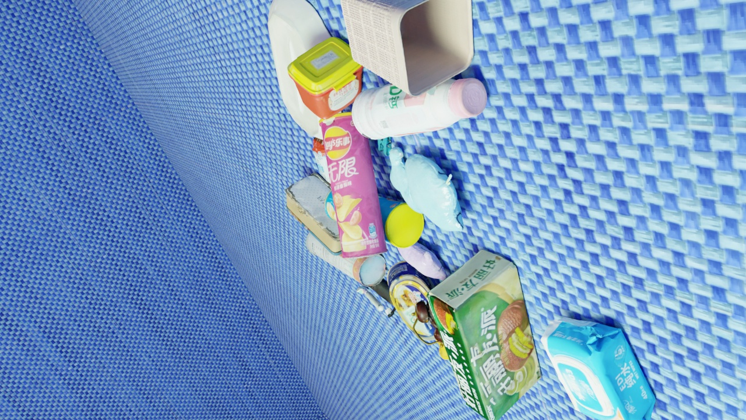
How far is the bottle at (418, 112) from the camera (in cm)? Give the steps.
Edge pixels: (352, 116), (486, 97)
Actual span across the view ≈ 16.1 cm
Span in pixels = √((486 − 352)² + (116 − 97)²) = 135 px
Focal length ≈ 530 px
Distance from the camera = focal length × actual span / span in pixels = 530 × 16.1 / 135 = 63.2 cm
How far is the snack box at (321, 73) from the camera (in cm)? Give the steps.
Edge pixels: (304, 103), (361, 65)
Actual span across the view ≈ 9.5 cm
Span in pixels = √((361 − 304)² + (103 − 65)²) = 69 px
Distance from the camera = focal length × actual span / span in pixels = 530 × 9.5 / 69 = 73.0 cm
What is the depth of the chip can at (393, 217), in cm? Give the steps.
Edge pixels: (328, 194), (421, 234)
Actual span across the view ≈ 17.2 cm
Span in pixels = √((421 − 328)² + (234 − 194)²) = 101 px
Distance from the camera = focal length × actual span / span in pixels = 530 × 17.2 / 101 = 90.3 cm
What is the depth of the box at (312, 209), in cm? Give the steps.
Edge pixels: (316, 173), (331, 251)
Actual span across the view ≈ 15.8 cm
Span in pixels = √((331 − 316)² + (251 − 173)²) = 79 px
Distance from the camera = focal length × actual span / span in pixels = 530 × 15.8 / 79 = 106.0 cm
